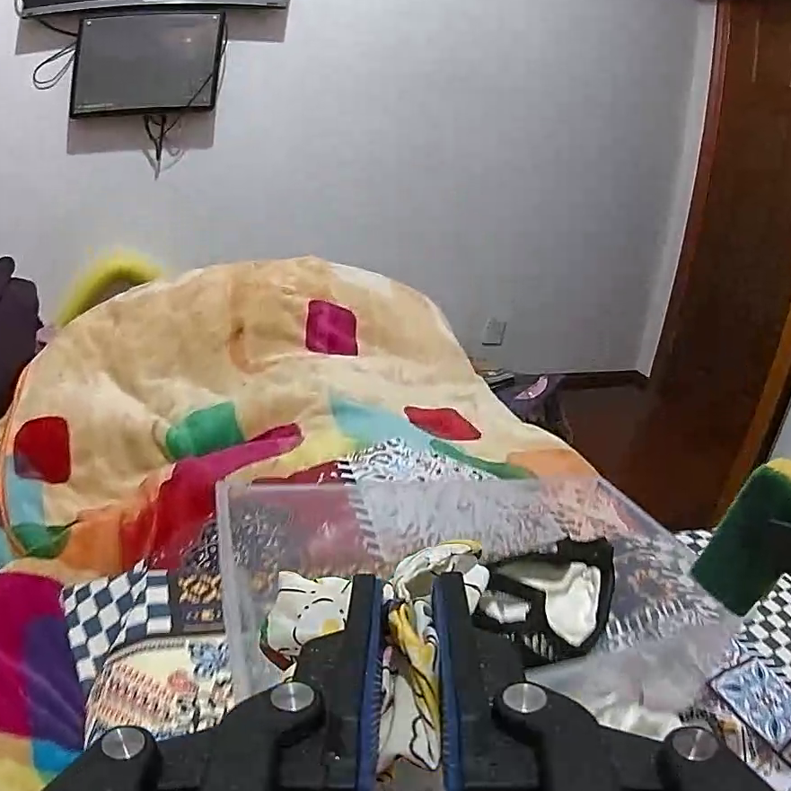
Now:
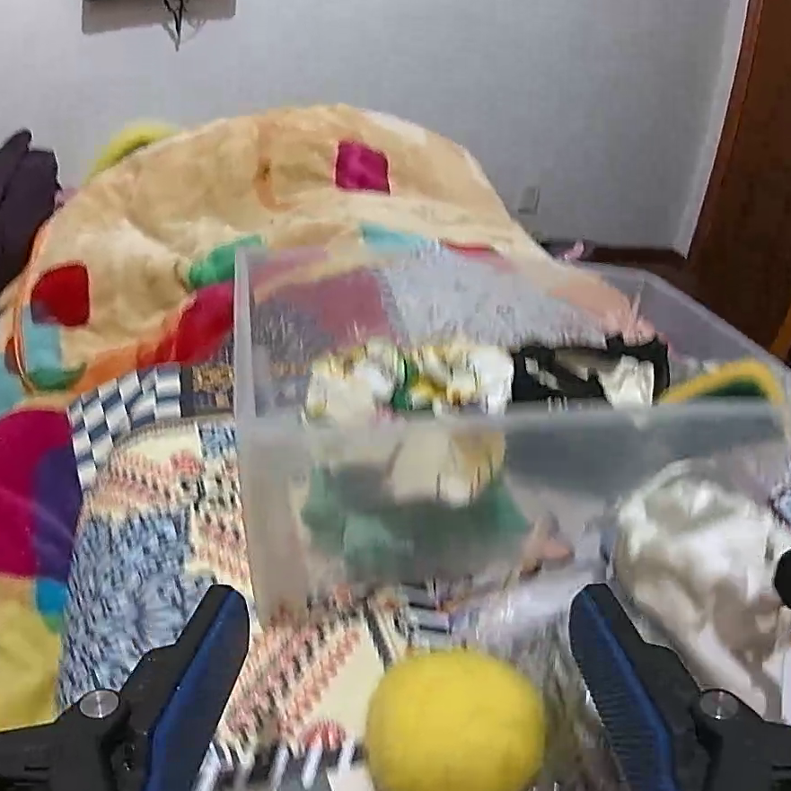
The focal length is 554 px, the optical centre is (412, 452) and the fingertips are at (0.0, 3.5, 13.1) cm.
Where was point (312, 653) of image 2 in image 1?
out of view
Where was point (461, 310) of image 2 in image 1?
[423, 509]
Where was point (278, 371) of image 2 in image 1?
[257, 585]
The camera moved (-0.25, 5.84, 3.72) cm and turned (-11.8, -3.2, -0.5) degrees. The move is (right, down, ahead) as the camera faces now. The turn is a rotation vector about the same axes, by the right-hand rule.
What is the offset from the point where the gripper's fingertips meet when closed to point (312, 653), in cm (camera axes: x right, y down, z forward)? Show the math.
Match in image 1: out of view, so can't triangulate
Depth ≈ 17.0 cm
Right of the camera ≈ -3.3 cm
Down from the camera ≈ 6.6 cm
Offset = (right, down, depth) − fingertips = (-3.3, 6.6, 17.0) − (0.0, 3.5, 13.1) = (-3.3, 3.1, 3.9) cm
Would closing now pinch that exact spot? no
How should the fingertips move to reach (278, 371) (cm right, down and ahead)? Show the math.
Match in image 1: (257, 585)
Lens distortion: too large to triangulate
Depth ≈ 30.1 cm
Right of the camera ≈ -7.5 cm
Down from the camera ≈ -4.5 cm
Offset = (right, down, depth) − fingertips = (-7.5, -4.5, 30.1) − (0.0, 3.5, 13.1) = (-7.5, -8.0, 17.0) cm
Would closing now pinch that exact spot? no
